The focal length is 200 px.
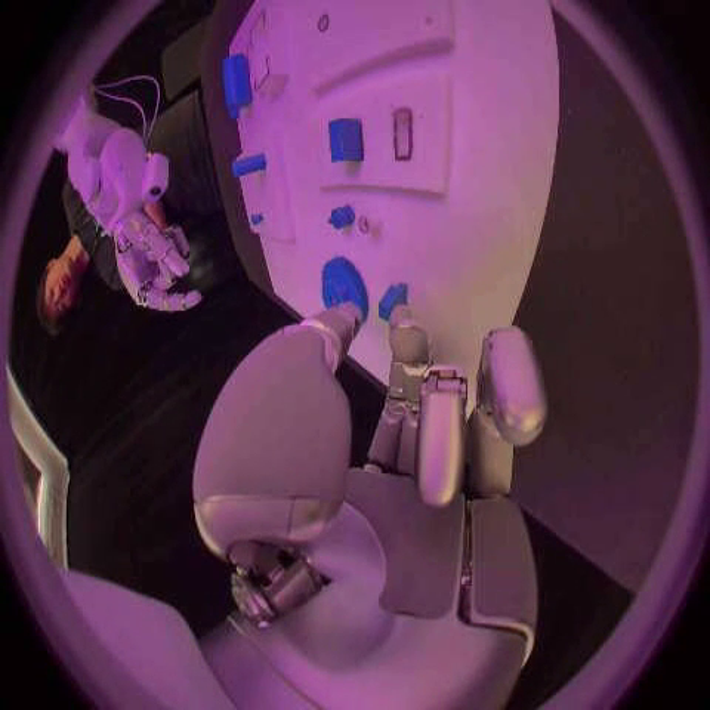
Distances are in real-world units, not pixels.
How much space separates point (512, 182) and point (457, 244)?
0.145 feet

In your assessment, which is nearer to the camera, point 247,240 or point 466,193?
point 466,193

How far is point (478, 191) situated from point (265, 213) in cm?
27.4

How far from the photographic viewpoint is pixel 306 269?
0.844ft

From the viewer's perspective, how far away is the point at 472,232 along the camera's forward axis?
0.09 m

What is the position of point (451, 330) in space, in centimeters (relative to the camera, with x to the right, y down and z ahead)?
(7.1, -1.5, 13.9)

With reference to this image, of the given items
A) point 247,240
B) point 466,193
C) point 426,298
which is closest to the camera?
point 466,193

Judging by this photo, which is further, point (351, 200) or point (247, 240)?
point (247, 240)

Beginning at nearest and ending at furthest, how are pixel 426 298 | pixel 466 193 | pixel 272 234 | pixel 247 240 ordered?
pixel 466 193 → pixel 426 298 → pixel 272 234 → pixel 247 240

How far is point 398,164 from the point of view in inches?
3.86

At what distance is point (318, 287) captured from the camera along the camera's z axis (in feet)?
0.84

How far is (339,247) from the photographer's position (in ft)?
0.61

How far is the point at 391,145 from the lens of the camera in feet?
0.31

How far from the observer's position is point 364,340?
0.756 feet

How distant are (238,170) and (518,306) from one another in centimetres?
28.1

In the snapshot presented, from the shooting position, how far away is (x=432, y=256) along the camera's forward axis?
122 millimetres

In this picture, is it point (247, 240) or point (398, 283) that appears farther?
point (247, 240)

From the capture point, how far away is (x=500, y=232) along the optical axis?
0.08 metres

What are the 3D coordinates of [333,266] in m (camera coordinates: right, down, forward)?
(-0.023, -0.071, 0.190)

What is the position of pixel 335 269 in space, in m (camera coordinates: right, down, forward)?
(-0.022, -0.068, 0.188)

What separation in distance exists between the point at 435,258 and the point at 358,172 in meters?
0.07

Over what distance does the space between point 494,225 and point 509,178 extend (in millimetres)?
22
